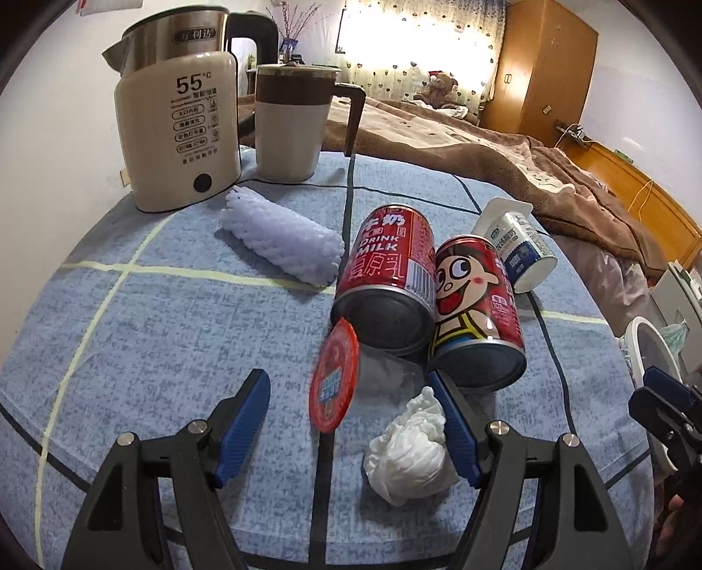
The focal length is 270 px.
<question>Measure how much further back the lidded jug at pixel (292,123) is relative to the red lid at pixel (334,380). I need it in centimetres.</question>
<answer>By about 12.6 cm.</answer>
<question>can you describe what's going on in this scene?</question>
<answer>a table with a blue cloth has some drink cans, empty containers, a crumpled white wad and a foam sleeve lying on it, with a kettle and a mug standing at the back. behind it there's a bed with a brown blanket, a wooden wardrobe and a bright curtained window. black gripper fingers with blue pads reach in from the bottom.</answer>
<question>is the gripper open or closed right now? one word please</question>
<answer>open</answer>
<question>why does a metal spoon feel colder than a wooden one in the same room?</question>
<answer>metal conducts heat away from your hand faster than wood does.</answer>
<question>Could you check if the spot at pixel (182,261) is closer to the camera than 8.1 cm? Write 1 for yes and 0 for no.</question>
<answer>0</answer>
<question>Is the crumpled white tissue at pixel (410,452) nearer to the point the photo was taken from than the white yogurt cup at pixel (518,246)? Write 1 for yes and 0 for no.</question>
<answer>1</answer>
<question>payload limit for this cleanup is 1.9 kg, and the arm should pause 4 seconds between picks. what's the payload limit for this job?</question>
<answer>1.9 kg</answer>
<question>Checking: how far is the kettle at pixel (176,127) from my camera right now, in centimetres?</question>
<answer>It's roughly 17.0 cm from the lens.</answer>
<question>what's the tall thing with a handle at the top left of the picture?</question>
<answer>it's a cream-coloured electric kettle with a metal top and a dark handle.</answer>
